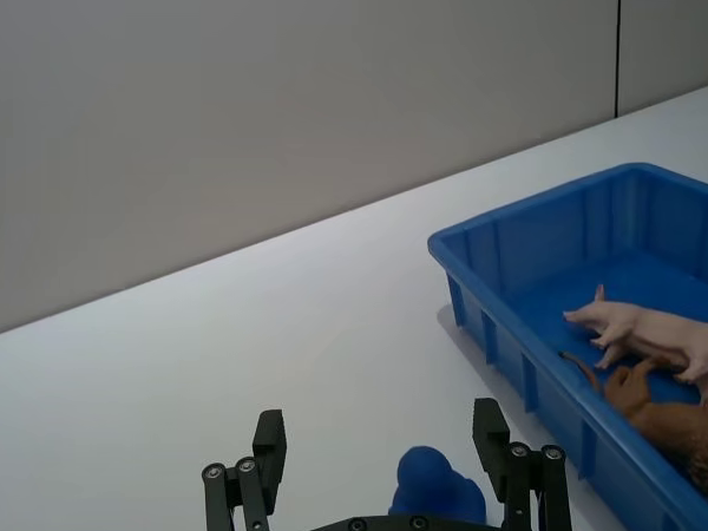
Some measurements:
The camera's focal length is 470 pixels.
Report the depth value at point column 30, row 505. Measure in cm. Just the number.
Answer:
28
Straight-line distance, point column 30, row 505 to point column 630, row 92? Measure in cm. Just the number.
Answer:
75
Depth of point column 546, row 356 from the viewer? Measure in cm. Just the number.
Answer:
21
